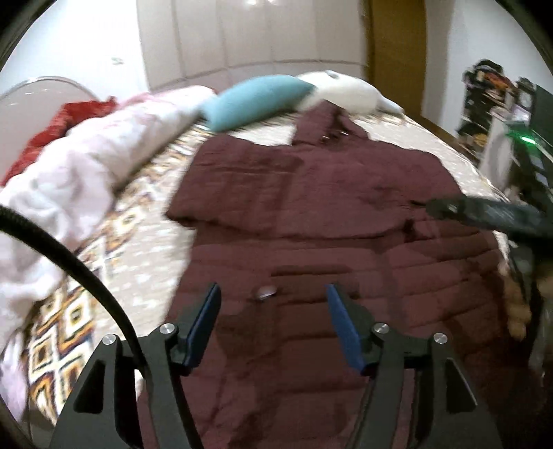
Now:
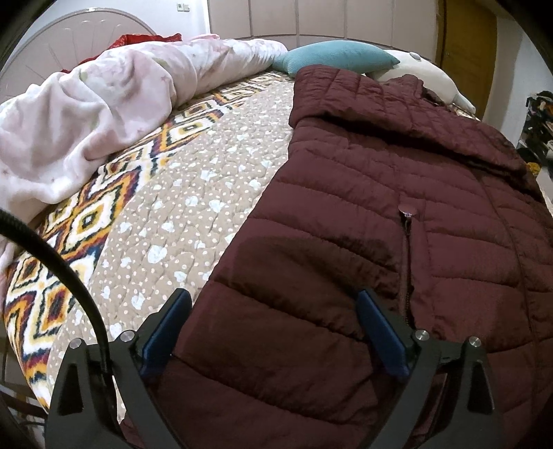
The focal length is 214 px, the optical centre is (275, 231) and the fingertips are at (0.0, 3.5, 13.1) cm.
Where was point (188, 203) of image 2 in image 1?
[136, 302]
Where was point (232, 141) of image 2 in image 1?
[158, 238]
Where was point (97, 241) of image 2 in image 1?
[87, 332]
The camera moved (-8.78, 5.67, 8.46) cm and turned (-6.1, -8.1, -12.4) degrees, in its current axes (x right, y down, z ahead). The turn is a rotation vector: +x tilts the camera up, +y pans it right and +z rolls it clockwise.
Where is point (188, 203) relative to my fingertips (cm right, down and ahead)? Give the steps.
In image 1: (136, 302)
Lens distortion: too large to triangulate
Estimated depth ≈ 17.8 cm
Right of the camera ≈ -7.7 cm
Down from the camera ≈ -2.5 cm
Offset = (right, down, depth) - fingertips = (-7.7, -2.5, 17.8) - (0.0, 3.5, 13.1) = (-7.7, -6.0, 4.7) cm
Is that point where the fingertips would close? no
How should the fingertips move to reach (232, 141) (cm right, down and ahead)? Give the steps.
In image 1: (158, 238)
Lens distortion: too large to triangulate
Estimated depth ≈ 25.3 cm
Right of the camera ≈ -5.5 cm
Down from the camera ≈ -11.5 cm
Offset = (right, down, depth) - fingertips = (-5.5, -11.5, 25.3) - (0.0, 3.5, 13.1) = (-5.5, -15.0, 12.2) cm
Is that point where the fingertips would close? no
